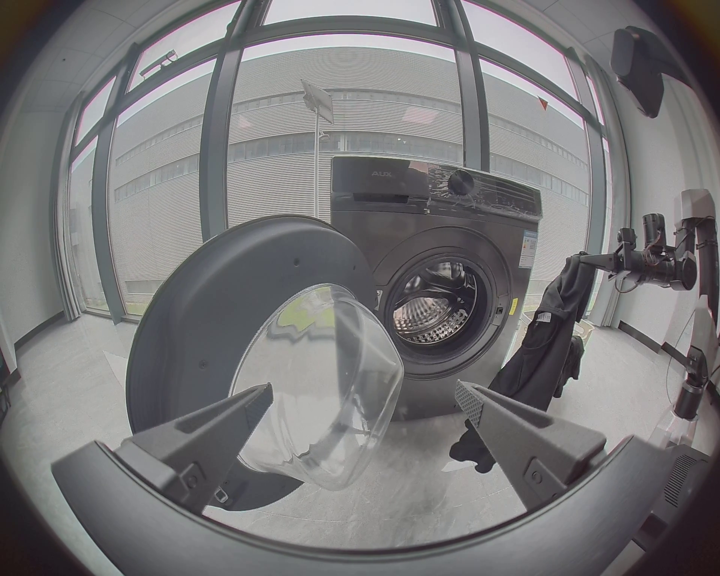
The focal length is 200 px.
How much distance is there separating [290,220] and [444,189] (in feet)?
1.184

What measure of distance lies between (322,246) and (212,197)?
1065 mm

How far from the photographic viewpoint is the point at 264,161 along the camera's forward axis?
90.8 cm

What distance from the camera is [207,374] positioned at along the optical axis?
4.77 inches

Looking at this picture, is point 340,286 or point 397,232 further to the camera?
point 397,232

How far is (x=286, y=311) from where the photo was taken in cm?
19.6

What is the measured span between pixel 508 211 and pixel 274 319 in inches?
22.11

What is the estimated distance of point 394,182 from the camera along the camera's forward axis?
0.384 metres

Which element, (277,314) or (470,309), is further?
(470,309)

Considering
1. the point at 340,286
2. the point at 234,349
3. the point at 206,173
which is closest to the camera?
the point at 234,349

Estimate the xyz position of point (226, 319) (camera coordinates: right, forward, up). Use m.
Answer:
(-0.106, 0.136, -0.025)

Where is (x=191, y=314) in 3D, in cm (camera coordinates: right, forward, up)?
(-11.7, 10.9, -1.8)

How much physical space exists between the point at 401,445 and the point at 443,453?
14.6cm

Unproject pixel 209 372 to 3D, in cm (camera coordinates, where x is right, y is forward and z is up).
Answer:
(-11.9, 12.3, -6.7)

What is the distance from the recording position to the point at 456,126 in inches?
34.10

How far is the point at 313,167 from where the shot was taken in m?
0.940

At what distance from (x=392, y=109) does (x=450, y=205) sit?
3.009 feet

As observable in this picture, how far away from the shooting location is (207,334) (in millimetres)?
121

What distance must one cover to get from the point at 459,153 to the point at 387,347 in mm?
1192

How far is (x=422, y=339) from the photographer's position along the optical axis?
632 millimetres

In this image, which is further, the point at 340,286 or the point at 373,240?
the point at 373,240

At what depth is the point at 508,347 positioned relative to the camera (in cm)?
55.6

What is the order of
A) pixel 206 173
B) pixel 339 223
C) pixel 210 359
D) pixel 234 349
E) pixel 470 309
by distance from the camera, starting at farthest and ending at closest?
pixel 206 173 → pixel 470 309 → pixel 339 223 → pixel 234 349 → pixel 210 359
